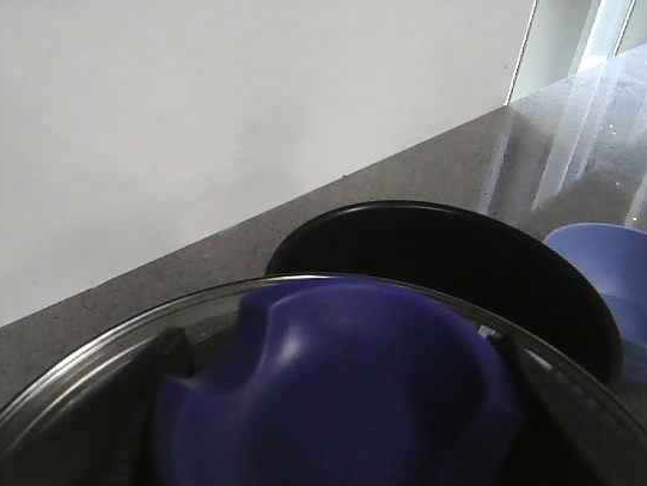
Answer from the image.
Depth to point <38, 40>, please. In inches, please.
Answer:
13.7
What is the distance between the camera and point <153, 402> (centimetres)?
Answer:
9.0
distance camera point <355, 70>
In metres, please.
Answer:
0.570
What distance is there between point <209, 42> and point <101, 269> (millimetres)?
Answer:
197
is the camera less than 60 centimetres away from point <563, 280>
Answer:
yes
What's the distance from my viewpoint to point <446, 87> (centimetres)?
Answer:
71.4
